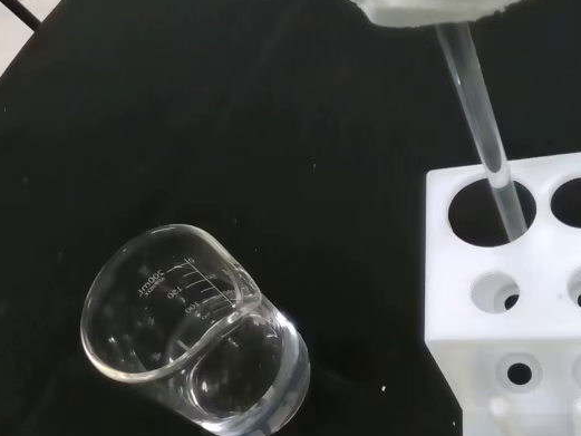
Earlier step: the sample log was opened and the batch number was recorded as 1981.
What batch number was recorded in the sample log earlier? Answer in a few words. Batch number 1981
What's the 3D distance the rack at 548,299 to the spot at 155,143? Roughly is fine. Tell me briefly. Around 31cm, point to point.
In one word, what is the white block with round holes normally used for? Holding
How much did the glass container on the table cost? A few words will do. Can't tell from the photo
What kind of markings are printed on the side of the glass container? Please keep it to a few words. White graduation lines and numbers
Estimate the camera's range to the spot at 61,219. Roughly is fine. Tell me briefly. 46cm or so.
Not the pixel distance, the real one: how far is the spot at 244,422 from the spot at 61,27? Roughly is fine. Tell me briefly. The distance is about 42cm.
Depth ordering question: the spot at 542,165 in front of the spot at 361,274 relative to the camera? yes
